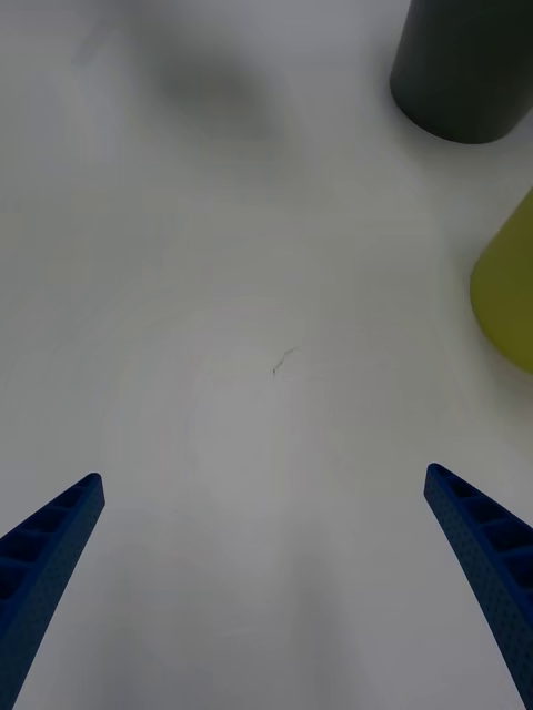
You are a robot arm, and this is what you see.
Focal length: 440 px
How far from the camera would you say the spot at (27, 317) is (millimeters)? Digits only. 345
From the camera's point of view, how much farther is the spot at (511, 352) than the spot at (309, 553) (millimeters)? Digits only. 76
Could you work out the distance between the spot at (99, 609) and the spot at (511, 352) (millimeters)? Digits only. 377
What depth does the camera see the spot at (99, 609) at (millimeters)? Digits only. 275
Who's closer to the camera, the spot at (154, 205) or the spot at (212, 496)? spot at (212, 496)
Depth estimate for the spot at (374, 111), please. Measure in millimeters. Digits only. 489
